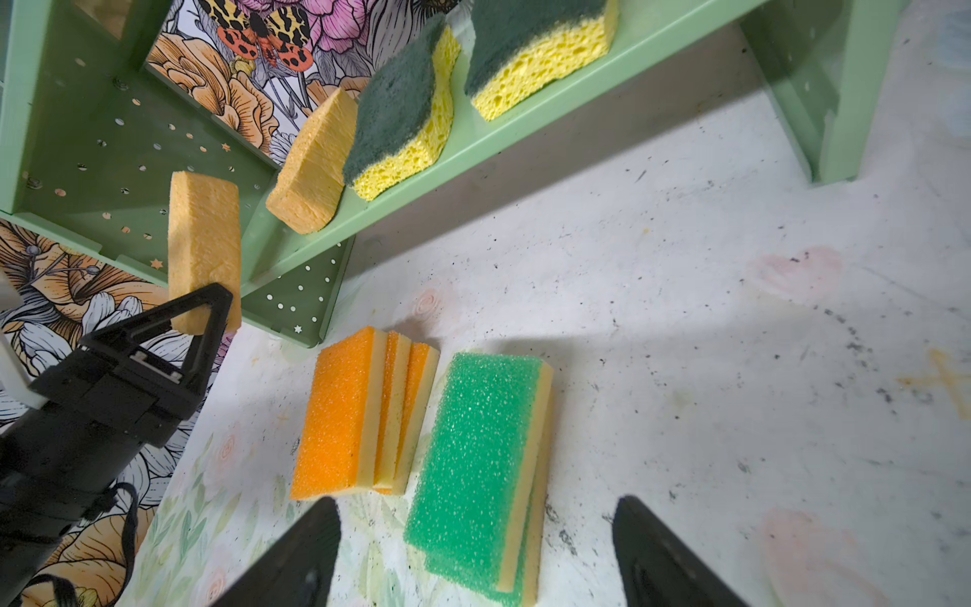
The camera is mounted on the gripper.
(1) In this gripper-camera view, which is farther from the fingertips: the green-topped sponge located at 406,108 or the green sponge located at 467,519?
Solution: green-topped sponge
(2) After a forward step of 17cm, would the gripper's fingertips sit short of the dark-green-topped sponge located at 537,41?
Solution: nope
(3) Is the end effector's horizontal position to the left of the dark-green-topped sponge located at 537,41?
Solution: yep
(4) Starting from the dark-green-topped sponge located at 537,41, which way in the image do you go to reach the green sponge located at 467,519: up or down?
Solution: down
